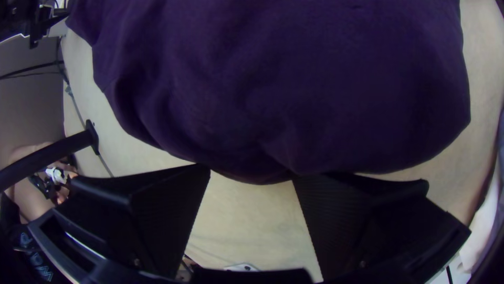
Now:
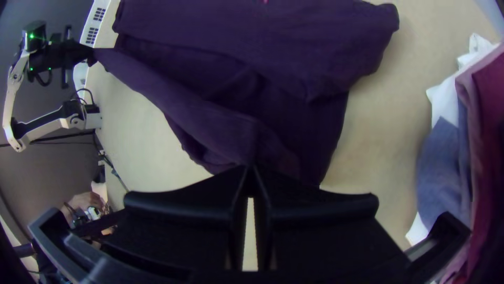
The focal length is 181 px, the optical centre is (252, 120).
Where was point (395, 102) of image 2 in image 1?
out of view
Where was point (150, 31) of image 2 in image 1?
out of view
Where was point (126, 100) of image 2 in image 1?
out of view
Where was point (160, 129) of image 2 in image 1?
out of view
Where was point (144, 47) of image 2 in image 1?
out of view
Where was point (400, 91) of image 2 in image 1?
out of view
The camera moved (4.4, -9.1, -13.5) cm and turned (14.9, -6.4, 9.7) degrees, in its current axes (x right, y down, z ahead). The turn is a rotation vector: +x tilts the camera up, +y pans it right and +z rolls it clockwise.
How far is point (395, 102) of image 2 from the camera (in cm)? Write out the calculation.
In image 1: out of view, so can't triangulate
Depth ≈ 15.4 cm
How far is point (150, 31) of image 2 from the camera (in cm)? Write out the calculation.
In image 1: out of view, so can't triangulate
Depth ≈ 26.2 cm
